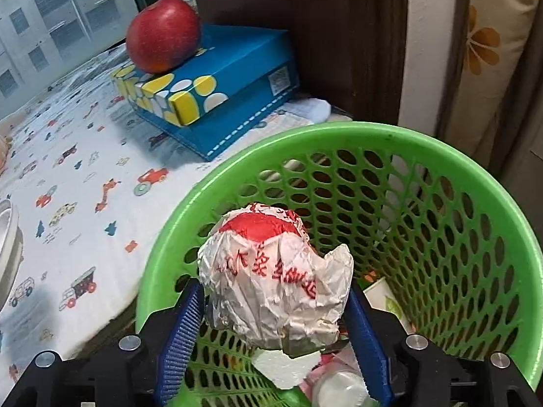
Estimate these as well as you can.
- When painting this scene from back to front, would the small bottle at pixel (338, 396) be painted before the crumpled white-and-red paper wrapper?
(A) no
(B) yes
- (B) yes
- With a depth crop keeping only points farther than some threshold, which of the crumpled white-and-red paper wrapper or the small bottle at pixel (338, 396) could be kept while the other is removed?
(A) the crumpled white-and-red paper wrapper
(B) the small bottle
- (B) the small bottle
